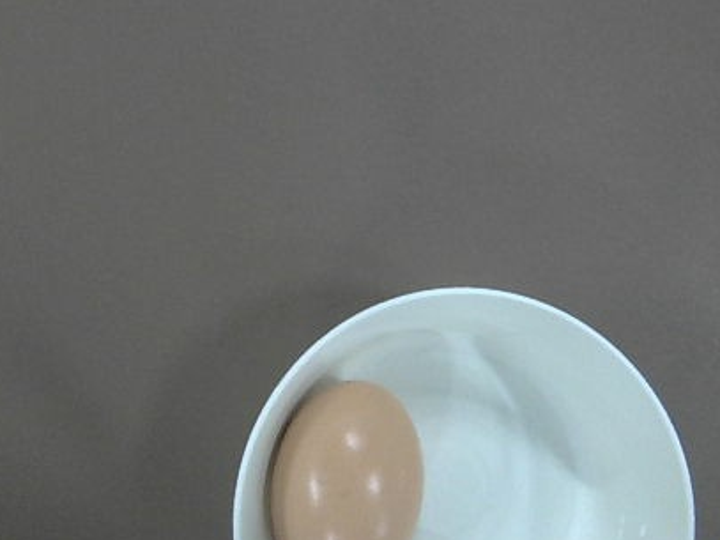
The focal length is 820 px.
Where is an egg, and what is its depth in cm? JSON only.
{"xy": [345, 478], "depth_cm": 21.8}
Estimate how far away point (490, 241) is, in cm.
26.2
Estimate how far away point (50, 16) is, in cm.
25.9
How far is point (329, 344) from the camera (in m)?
0.212
